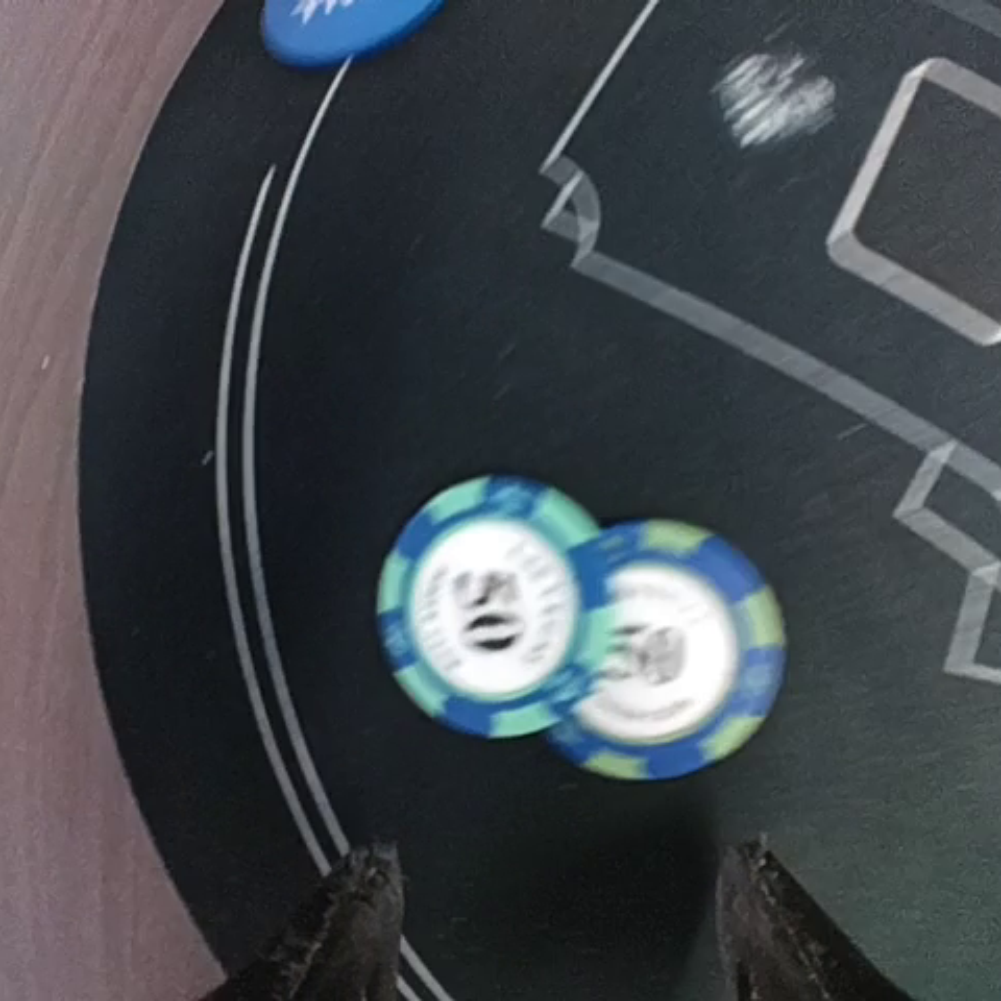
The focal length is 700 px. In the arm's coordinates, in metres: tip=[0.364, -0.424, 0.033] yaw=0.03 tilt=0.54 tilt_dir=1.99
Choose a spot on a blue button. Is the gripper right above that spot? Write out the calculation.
Blue button: at (307, 32)
Where the gripper would land: (582, 840)
Gap right in the picture: about -0.056 m
Gap up in the picture: about 0.161 m
Picture right, in the arm's axes = (cos(yaw), sin(yaw)) = (cos(0.03), sin(0.03)) = (1.000, 0.030)
Picture up, in the arm's axes = (-sin(yaw), cos(yaw)) = (-0.030, 1.000)
Move = gap right * picture right + gap up * picture up = -0.056 * (1.000, 0.030) + 0.161 * (-0.030, 1.000) = (-0.061, 0.159) m
Target = tip + move = (0.364, -0.424) + (-0.061, 0.159) = (0.303, -0.265) m
Length of the move = sqrt((-0.061)^2 + 0.159^2) = 0.170 m
Lined up (within 0.02 m)? 0.170 >= 0.02, so no
